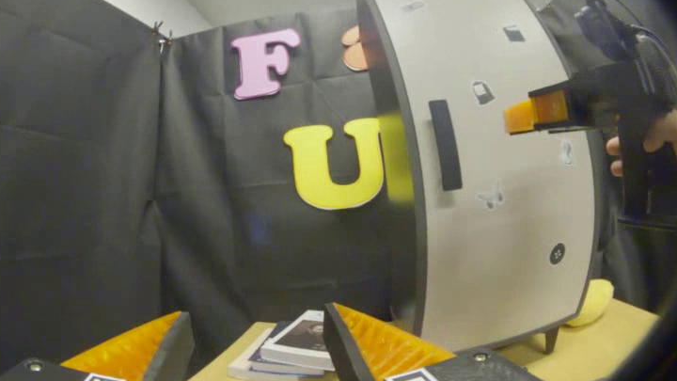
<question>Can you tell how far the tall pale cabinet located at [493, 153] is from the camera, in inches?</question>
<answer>roughly 18in</answer>
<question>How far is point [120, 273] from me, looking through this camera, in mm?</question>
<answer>roughly 744mm</answer>
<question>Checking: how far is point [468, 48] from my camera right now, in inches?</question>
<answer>roughly 18in</answer>
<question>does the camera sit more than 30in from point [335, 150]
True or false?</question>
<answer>true</answer>
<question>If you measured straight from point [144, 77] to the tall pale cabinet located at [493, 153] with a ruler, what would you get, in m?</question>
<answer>roughly 1.23m</answer>
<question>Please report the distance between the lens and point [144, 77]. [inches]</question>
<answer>roughly 37in</answer>
